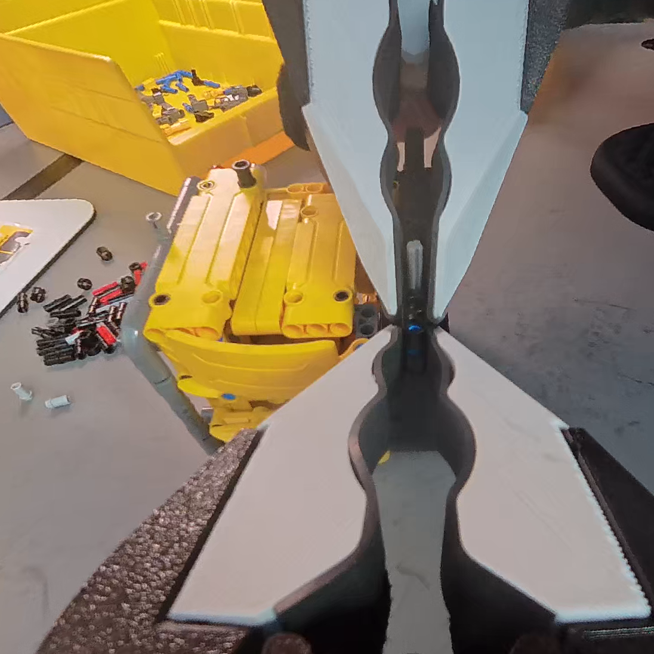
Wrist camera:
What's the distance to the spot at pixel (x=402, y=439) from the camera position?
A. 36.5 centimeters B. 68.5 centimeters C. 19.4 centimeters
C
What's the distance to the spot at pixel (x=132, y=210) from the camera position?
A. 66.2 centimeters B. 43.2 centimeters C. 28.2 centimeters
B
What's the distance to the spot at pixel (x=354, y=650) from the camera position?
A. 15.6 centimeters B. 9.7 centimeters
A
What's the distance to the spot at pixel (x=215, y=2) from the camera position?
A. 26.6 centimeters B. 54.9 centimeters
B
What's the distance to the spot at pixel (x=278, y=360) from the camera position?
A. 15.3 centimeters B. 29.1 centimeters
A
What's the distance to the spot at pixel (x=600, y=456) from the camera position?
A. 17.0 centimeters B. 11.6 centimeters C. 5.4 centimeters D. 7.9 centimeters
D
